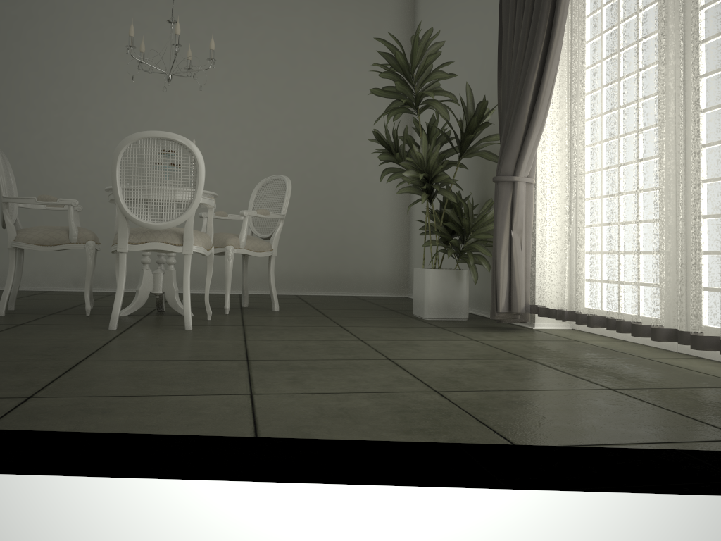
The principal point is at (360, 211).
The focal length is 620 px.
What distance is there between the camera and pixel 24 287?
614 centimetres

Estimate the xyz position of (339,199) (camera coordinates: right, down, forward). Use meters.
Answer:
(-0.24, -0.14, 6.83)

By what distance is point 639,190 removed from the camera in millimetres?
2846

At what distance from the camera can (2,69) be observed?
20.5 feet

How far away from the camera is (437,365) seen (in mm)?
2468

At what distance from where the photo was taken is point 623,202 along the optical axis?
2.98m

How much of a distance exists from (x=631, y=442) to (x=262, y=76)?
589 cm

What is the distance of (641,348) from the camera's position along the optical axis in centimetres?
317

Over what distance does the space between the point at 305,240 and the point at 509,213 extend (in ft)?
10.8

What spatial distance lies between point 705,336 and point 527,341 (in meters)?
1.02

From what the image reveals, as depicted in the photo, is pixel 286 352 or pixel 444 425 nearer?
pixel 444 425

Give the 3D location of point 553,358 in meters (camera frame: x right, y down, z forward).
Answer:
(0.85, 0.65, 2.73)

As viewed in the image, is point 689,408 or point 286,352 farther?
point 286,352

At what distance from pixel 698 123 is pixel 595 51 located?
92cm

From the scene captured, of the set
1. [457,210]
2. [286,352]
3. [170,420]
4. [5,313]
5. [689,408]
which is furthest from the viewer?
[457,210]

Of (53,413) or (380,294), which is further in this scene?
(380,294)

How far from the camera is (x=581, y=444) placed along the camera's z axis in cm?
146

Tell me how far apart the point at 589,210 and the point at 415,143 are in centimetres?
181

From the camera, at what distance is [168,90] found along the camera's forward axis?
258 inches

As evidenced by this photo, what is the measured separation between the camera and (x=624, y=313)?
295 centimetres

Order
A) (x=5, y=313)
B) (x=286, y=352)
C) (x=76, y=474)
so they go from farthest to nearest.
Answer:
1. (x=5, y=313)
2. (x=286, y=352)
3. (x=76, y=474)

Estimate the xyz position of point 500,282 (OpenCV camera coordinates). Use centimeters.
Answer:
(84, 42, 373)

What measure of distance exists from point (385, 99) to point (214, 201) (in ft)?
12.4
